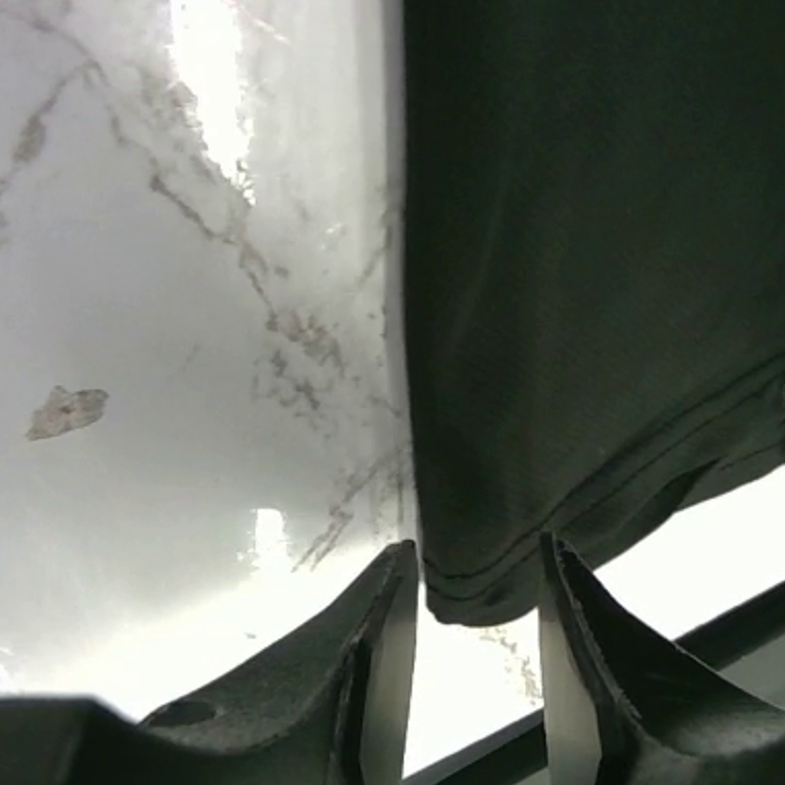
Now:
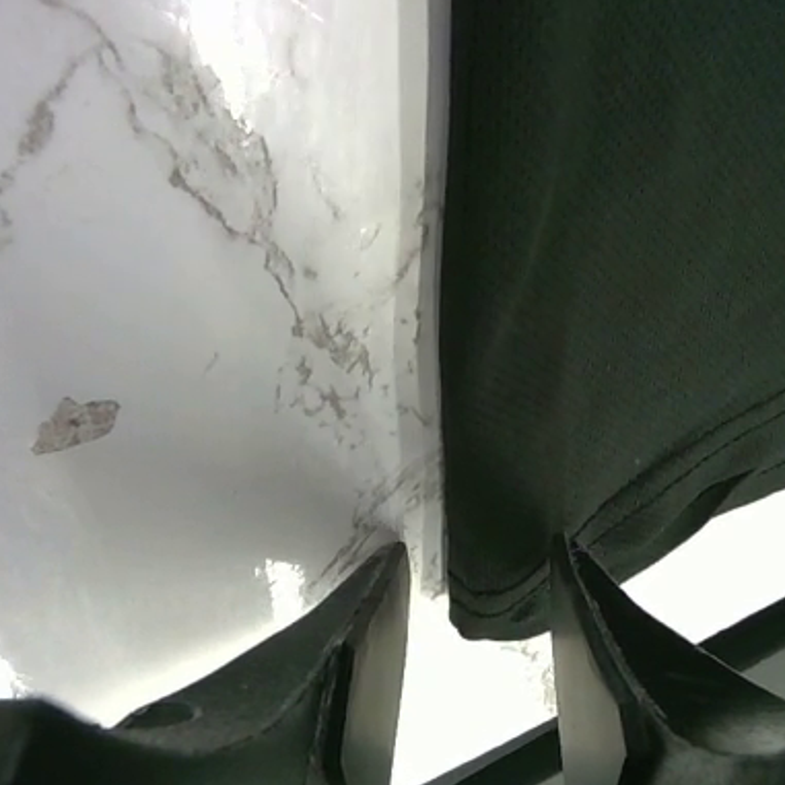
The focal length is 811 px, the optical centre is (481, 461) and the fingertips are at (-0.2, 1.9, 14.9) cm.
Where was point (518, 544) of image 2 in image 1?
[487, 531]
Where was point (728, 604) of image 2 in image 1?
[706, 600]
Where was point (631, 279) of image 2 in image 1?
[584, 276]
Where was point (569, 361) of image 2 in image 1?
[528, 354]
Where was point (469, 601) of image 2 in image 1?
[443, 585]
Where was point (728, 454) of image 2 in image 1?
[690, 445]
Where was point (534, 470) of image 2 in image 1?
[501, 460]
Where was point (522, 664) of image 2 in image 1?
[502, 655]
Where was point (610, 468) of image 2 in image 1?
[575, 458]
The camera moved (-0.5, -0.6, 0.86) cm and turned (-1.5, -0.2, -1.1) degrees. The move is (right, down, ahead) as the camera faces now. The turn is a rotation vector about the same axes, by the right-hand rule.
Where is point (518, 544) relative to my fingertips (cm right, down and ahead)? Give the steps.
Same point in image 1: (487, 531)
Lens distortion: small
Without the rotation = (487, 531) rotated by (1.5, 0.2, 1.1) degrees = (489, 510)
Shift in y = 510 − 544 = -34 px
Pixels from centre = 510 − 461 = 49 px
Depth = (focal length × move down − pixels from centre × move ahead) ÷ shift = (811 × (-0.6) − 49 × 0.86) ÷ (-34) = (-486.6 − 42.14) ÷ (-34) = -528.74 ÷ (-34) = 15.6 cm
Right of the camera = (x − centre x) × depth ÷ focal length = (518 − 481) × 15.6 ÷ 811 = 0.7 cm
Down from the camera = (y − centre y) × depth ÷ focal length = (544 − 461) × 15.6 ÷ 811 = 1.6 cm
From the fingertips = (right, down, depth) − fingertips = (0.7, 1.6, 15.6) − (-0.2, 1.9, 14.9) = (0.9, -0.3, 0.7) cm
Is that point where the fingertips would close? maybe
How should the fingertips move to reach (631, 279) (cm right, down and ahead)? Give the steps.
Same point in image 1: (584, 276)
Lens distortion: small
Without the rotation = (584, 276) rotated by (1.5, 0.2, 1.1) degrees = (591, 255)
Shift in x = 591 − 631 = -40 px
Pixels from centre = 591 − 481 = 110 px
Depth = (focal length × move right − pixels from centre × move ahead) ÷ shift = (811 × (-0.5) − 110 × 0.86) ÷ (-40) = (-405.5 − 94.6) ÷ (-40) = -500.1 ÷ (-40) = 12.5 cm
Right of the camera = (x − centre x) × depth ÷ focal length = (631 − 481) × 12.5 ÷ 811 = 2.3 cm
Down from the camera = (y − centre y) × depth ÷ focal length = (279 − 461) × 12.5 ÷ 811 = -2.8 cm
From the fingertips = (right, down, depth) − fingertips = (2.3, -2.8, 12.5) − (-0.2, 1.9, 14.9) = (2.5, -4.7, -2.4) cm
Is that point where the fingertips would close? no
